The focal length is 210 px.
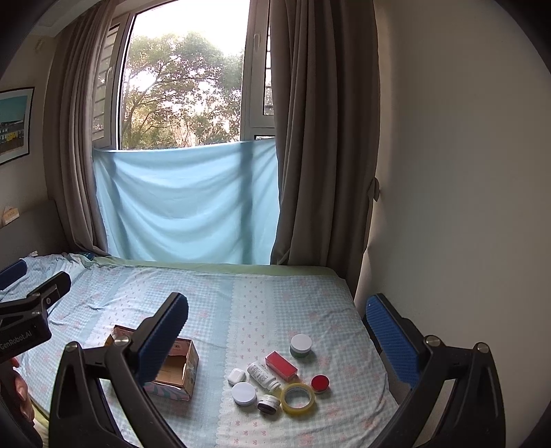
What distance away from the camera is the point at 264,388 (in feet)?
1.555

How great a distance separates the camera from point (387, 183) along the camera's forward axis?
2.595 feet

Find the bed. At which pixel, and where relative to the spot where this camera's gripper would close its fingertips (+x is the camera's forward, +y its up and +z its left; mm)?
(241, 296), offset (683, -210, 139)

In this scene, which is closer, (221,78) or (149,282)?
(149,282)

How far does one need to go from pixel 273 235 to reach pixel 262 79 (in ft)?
2.854

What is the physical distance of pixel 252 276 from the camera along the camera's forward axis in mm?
931

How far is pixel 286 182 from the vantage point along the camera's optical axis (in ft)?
2.955

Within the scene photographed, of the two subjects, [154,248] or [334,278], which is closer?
[334,278]

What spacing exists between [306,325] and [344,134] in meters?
0.780

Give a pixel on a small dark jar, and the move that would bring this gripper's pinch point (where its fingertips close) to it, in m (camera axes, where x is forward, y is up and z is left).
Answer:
(269,403), offset (0.268, -0.376, 0.018)

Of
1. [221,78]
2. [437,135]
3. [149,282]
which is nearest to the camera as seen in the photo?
[437,135]

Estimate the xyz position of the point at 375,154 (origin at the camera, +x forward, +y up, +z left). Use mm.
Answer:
(812, 351, -438)

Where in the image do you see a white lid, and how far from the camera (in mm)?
(300, 345), 563 mm

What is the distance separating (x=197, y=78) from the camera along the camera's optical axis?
0.905 m

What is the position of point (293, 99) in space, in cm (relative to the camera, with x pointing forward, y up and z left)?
(75.1, 56.5, -7.1)

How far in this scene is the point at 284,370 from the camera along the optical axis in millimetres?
495

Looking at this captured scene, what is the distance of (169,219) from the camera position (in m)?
1.106

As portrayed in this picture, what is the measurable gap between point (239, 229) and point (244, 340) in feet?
2.168

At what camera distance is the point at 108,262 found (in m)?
0.915

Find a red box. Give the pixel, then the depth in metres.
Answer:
(281, 365), 0.509 metres

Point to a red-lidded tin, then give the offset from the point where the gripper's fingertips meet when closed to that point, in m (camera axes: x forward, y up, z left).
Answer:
[319, 383], offset (0.325, -0.359, -0.115)

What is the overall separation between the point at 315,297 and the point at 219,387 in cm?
50.7

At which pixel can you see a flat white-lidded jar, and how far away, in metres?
(243, 394), 0.427 metres
